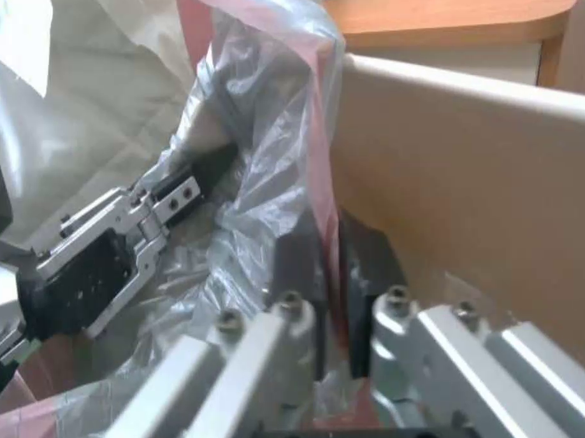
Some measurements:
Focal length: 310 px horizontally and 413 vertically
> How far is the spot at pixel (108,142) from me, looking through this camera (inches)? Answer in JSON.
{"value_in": 12.2}
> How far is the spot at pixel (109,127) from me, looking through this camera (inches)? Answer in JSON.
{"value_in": 12.2}
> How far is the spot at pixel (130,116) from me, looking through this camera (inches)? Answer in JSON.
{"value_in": 12.8}
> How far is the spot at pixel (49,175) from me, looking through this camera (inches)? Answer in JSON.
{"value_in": 11.0}
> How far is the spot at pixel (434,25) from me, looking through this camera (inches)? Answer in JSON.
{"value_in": 11.3}
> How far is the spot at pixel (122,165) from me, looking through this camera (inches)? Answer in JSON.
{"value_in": 12.7}
